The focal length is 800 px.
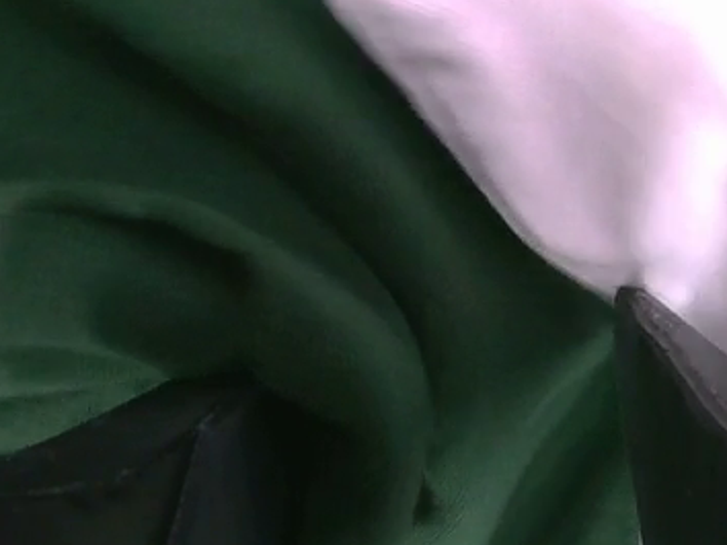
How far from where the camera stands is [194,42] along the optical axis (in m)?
0.11

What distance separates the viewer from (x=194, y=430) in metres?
0.09

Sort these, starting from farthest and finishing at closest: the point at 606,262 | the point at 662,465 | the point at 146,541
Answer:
the point at 606,262
the point at 662,465
the point at 146,541

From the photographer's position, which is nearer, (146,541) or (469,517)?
(146,541)

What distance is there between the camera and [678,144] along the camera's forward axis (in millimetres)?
121

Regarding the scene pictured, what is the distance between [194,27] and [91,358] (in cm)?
4.8

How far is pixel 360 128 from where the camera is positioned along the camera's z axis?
11.9cm

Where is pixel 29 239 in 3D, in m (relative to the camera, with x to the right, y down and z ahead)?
(-0.045, -0.005, 0.116)

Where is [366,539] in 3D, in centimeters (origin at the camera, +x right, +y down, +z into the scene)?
(0.1, 4.2, 13.1)

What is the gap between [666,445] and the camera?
0.10m

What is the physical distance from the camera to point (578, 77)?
11.6cm

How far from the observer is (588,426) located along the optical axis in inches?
5.78

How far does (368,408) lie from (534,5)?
6.6 cm

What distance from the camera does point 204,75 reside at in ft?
0.38

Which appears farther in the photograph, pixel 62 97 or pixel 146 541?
pixel 62 97

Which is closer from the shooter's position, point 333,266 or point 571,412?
point 333,266

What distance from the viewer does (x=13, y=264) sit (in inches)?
4.54

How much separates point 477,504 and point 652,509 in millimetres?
33

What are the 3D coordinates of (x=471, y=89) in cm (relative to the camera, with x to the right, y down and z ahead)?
(1.6, -2.7, 11.6)

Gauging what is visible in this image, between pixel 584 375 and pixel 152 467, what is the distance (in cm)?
8.6

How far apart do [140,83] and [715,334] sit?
0.10 m

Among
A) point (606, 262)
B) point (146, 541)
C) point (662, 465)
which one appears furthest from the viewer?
point (606, 262)

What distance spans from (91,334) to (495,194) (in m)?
0.06
